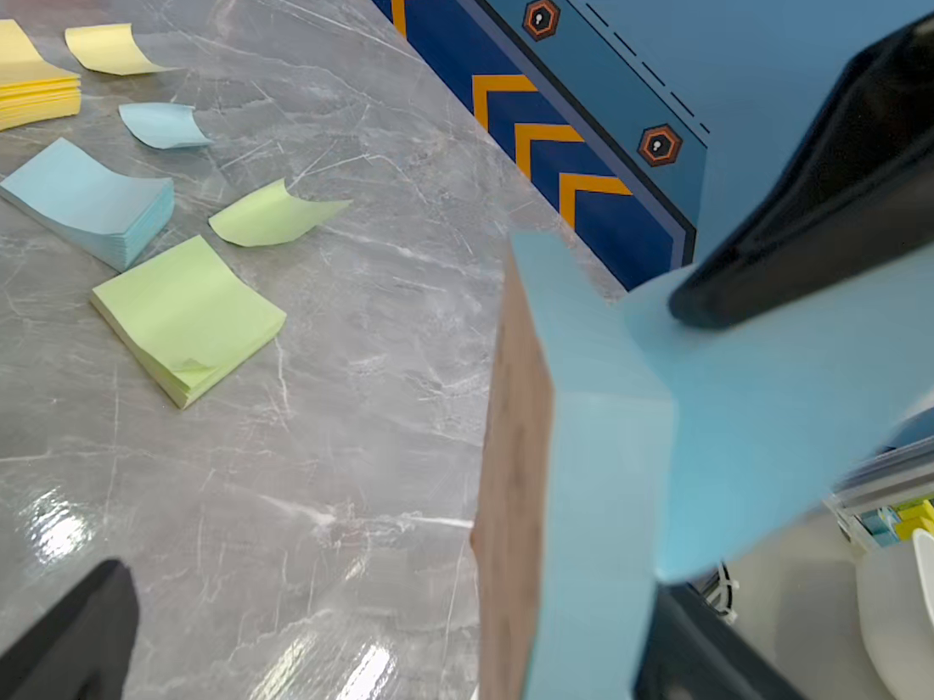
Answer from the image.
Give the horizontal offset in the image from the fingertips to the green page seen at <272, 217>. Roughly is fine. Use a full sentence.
Lining my fingers up with the green page seen at <272, 217> takes a sideways move of 8 centimetres left.
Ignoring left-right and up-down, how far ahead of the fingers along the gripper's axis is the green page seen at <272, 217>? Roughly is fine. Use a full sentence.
Moving straight along its axis, the tool tip reaches the level of the green page seen at <272, 217> after 32 centimetres.
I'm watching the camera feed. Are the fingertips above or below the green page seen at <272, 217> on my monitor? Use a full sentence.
In the 2D image, the fingertips are below the green page seen at <272, 217>.
